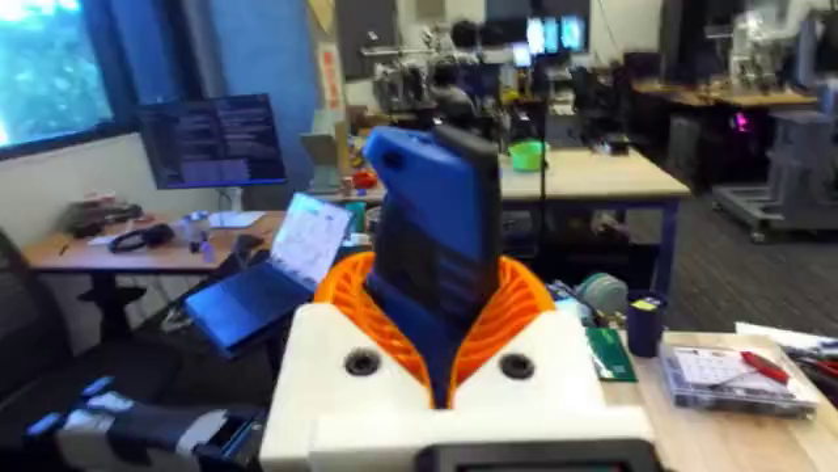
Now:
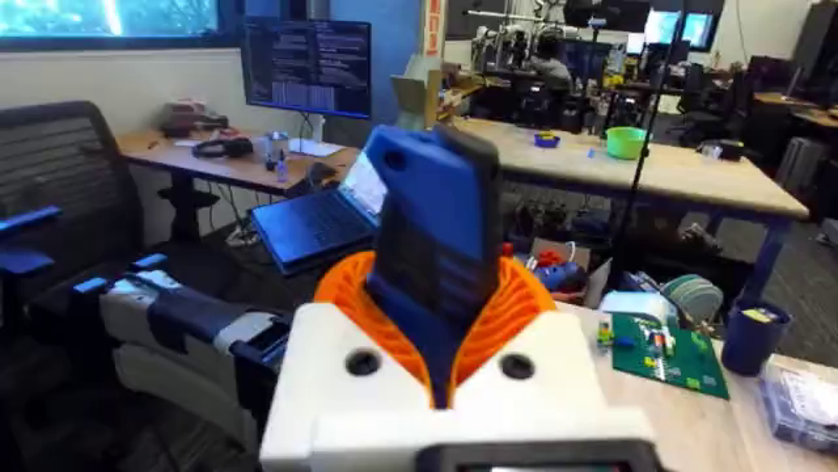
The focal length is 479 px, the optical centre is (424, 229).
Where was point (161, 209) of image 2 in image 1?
[83, 313]
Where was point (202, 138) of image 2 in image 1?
[116, 232]
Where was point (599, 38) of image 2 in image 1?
[487, 61]
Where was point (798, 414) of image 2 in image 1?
[688, 382]
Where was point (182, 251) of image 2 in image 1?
[116, 350]
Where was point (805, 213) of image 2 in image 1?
[688, 192]
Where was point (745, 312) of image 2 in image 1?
[634, 304]
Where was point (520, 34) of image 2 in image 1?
[414, 71]
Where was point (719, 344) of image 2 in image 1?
[624, 333]
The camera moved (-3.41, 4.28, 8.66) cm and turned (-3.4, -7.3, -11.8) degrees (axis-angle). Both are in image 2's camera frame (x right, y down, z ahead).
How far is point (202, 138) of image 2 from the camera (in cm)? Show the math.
Same point in image 1: (116, 232)
Lens distortion: small
Without the rotation = (116, 232) rotated by (3.4, 7.3, 11.8) degrees = (203, 151)
Parallax in y = 151 − 138 = 13 px
Pixels from centre = 151 − 229 = -78 px
Depth = (focal length × move down − pixels from centre × move ahead) / parallax = (479 × 4.28 − (-78) × 8.66) / 13 = (2050.12 − (-675.48)) / 13 = 2725.6 / 13 = 209.7 cm
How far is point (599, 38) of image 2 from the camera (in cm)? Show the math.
Same point in image 1: (487, 61)
Lens distortion: small
Without the rotation = (487, 61) rotated by (3.4, 7.3, 11.8) degrees = (591, 47)
Parallax in y = 47 − 38 = 9 px, too small to triangulate
Depth ≈ 452.8 cm
